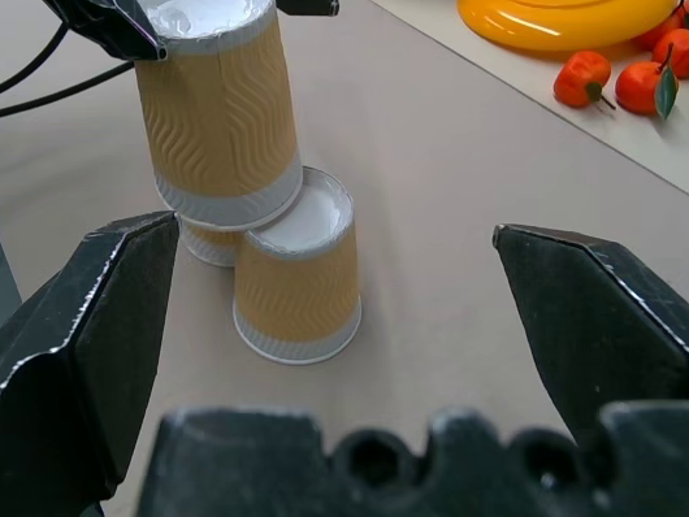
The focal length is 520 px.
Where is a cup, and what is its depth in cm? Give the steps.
Pixel: (298, 309)
Endpoints: (235, 271), (357, 262)
Size in the image = sqrt((357 - 235)^2 + (271 - 262)^2) = 122 px
True size: about 5.7 cm
Distance = focal length * true size / size in the image = 520 * 5.7 / 122 = 24.3 cm
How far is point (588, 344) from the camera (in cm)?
7.4
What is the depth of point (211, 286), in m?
0.299
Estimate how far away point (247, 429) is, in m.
0.048
